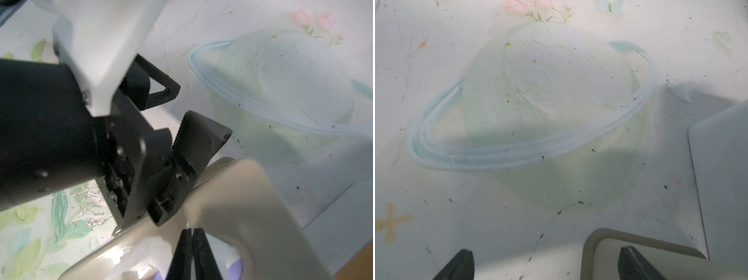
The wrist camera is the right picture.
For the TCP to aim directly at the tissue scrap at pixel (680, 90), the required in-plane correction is 168 millimetres to the right and 26 millimetres up.
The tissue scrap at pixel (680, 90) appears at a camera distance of 247 millimetres.
